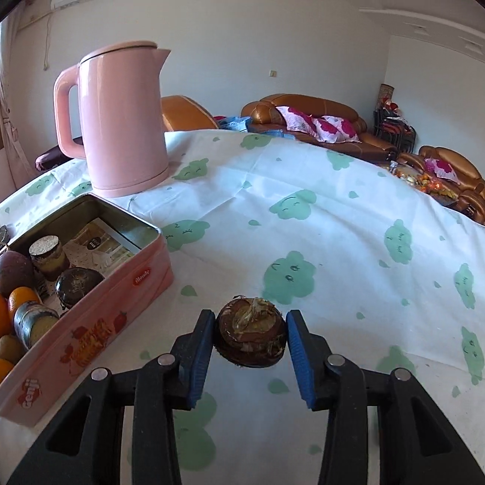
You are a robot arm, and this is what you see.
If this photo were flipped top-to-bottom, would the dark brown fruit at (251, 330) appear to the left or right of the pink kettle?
right
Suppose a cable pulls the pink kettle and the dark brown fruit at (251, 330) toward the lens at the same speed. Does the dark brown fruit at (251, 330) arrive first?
yes
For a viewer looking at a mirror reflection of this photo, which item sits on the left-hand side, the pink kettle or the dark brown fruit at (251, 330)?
the dark brown fruit
